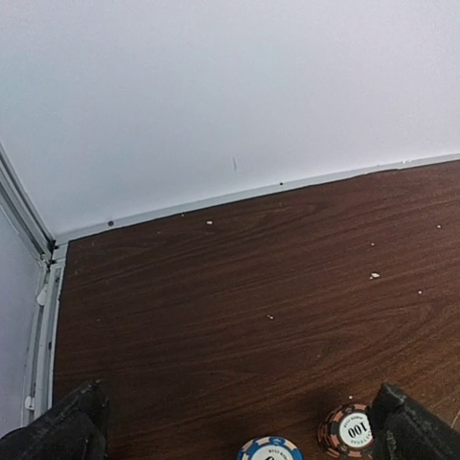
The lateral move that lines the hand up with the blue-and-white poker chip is 2.6 cm right.
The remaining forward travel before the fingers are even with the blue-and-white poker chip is 4.6 cm.
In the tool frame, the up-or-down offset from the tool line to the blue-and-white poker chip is 11.2 cm down.
